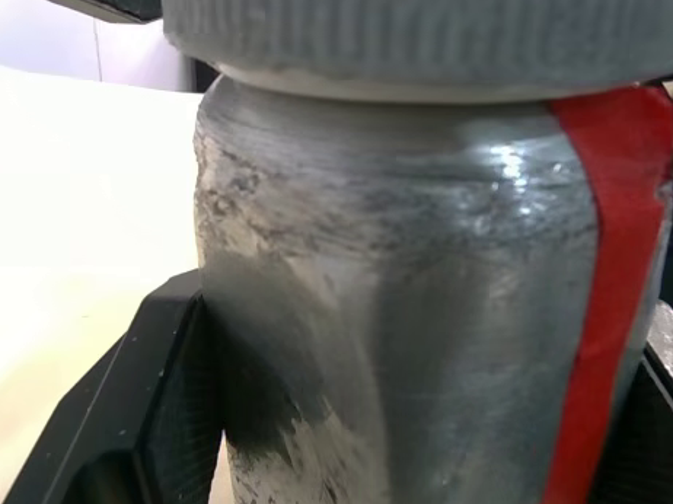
The surface at (625, 408) appears at a camera distance of seven centimetres.
From where the picture was taken, the surface at (651, 369) is about seven centimetres away.
Relative to the camera, the surface at (341, 207) sits at a depth of six centimetres.
The camera is separated from the surface at (235, 203) by six centimetres.
In camera coordinates, the surface at (226, 152) has a depth of six centimetres.
